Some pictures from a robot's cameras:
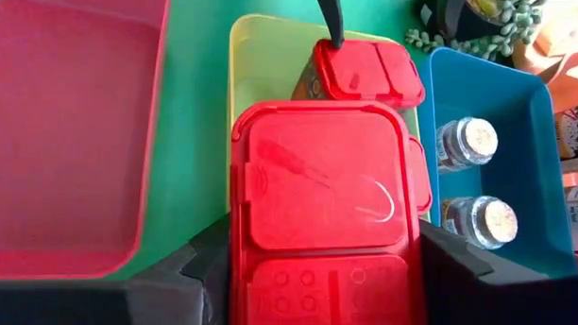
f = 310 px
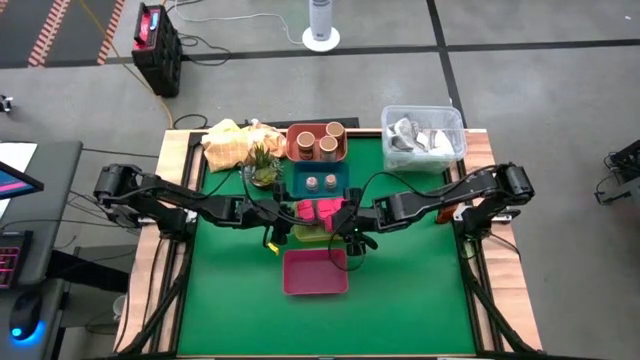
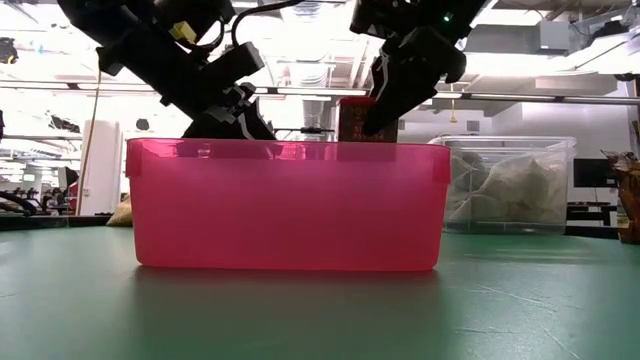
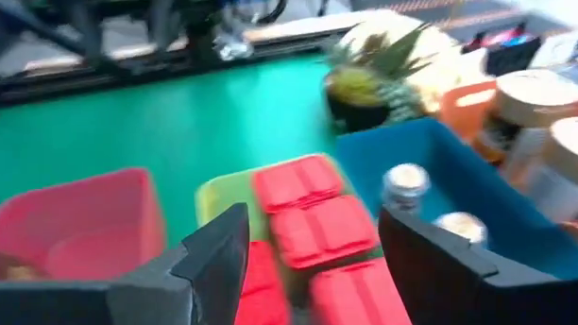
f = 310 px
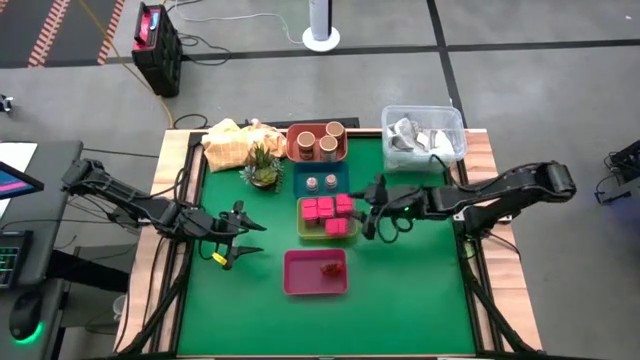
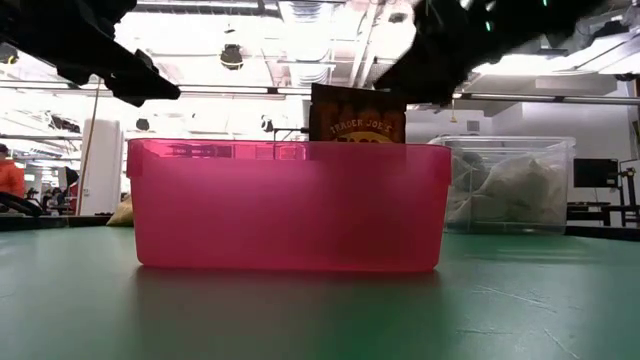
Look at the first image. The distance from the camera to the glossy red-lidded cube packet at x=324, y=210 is 7.4 cm.
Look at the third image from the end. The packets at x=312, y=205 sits 22.9 cm from the camera.
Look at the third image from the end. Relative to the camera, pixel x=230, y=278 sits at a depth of 8.2 cm.
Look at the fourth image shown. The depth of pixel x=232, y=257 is 8.3 cm.
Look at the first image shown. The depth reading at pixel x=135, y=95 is 21.2 cm.
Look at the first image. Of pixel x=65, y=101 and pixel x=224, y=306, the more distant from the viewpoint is pixel x=65, y=101.
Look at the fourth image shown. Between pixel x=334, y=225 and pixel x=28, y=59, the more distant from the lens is pixel x=28, y=59.
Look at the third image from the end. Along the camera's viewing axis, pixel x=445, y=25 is 291.5 cm out.
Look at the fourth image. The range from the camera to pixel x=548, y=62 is 230.8 cm.
